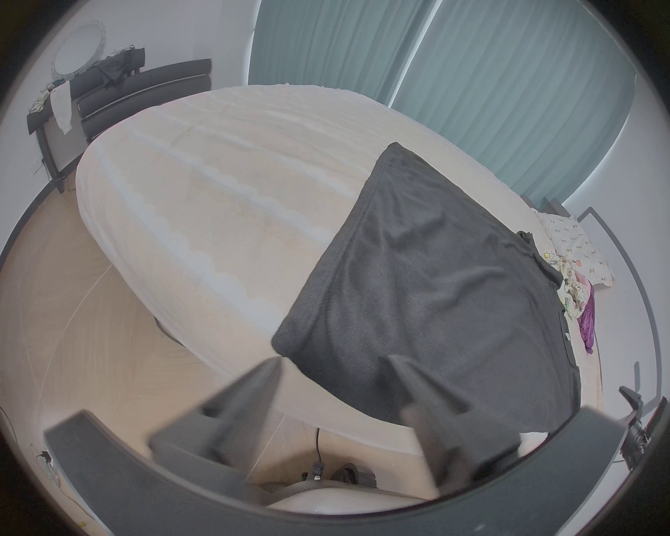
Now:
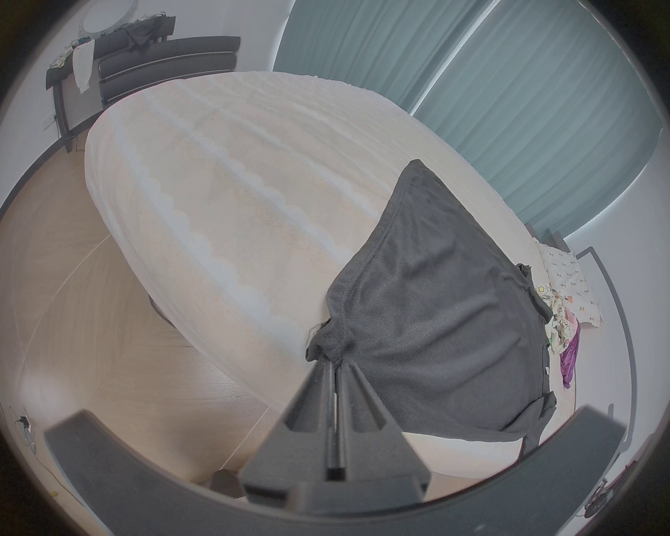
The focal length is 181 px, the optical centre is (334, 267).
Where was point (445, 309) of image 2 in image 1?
[441, 278]
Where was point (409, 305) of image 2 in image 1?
[398, 276]
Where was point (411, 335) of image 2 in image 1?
[404, 307]
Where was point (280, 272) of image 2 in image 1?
[255, 256]
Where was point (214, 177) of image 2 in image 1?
[190, 183]
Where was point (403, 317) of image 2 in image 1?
[392, 288]
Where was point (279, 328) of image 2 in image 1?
[256, 311]
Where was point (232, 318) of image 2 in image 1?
[211, 306]
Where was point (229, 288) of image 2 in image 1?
[207, 278]
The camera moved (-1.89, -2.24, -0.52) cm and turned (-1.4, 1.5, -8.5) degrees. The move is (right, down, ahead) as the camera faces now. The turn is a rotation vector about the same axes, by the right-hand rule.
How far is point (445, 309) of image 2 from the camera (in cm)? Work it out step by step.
In image 1: (441, 278)
Lens distortion: too large to triangulate
Depth ~ 16.6 cm
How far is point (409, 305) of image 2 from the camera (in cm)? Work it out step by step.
In image 1: (398, 276)
Lens distortion: small
Corrected for the turn = (398, 276) rotated by (1.4, -1.5, 8.5) degrees = (391, 280)
Disparity in y = 280 - 305 = -25 px
Pixels from centre = 280 - 267 = 13 px
Depth = (focal length * move down - pixels from centre * move ahead) / disparity = (181 * (-2.24) - 13 * (-0.52)) / (-25) = (-405.44 - (-6.76)) / (-25) = -398.68 / (-25) = 15.9 cm
